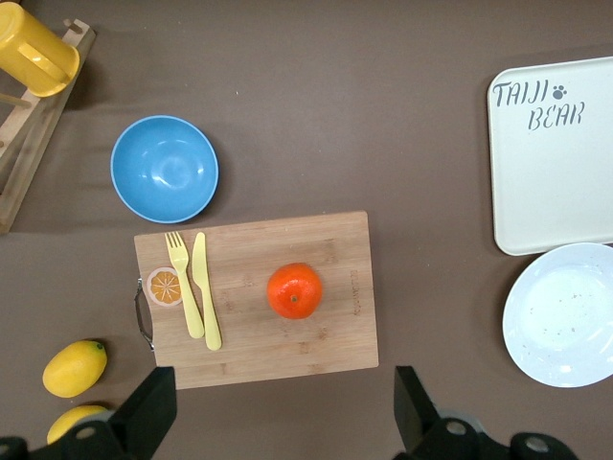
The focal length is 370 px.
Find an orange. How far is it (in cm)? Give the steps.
Pixel: (294, 289)
Endpoints: (267, 290), (322, 290)
Span in the image = 322 - 267 = 55 px
Actual span: about 7.2 cm
Depth = focal length * actual span / span in the image = 370 * 7.2 / 55 = 48.4 cm
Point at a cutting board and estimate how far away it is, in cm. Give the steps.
Pixel: (266, 345)
Endpoints: (151, 312), (373, 289)
Span in the image = sqrt((373 - 151)^2 + (312 - 289)^2) = 223 px
Actual span: about 32.2 cm
Depth = focal length * actual span / span in the image = 370 * 32.2 / 223 = 53.4 cm
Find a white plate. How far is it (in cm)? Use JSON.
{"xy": [558, 309], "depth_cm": 56.8}
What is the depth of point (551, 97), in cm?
52.3
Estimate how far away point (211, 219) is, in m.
0.531
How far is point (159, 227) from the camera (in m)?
0.529
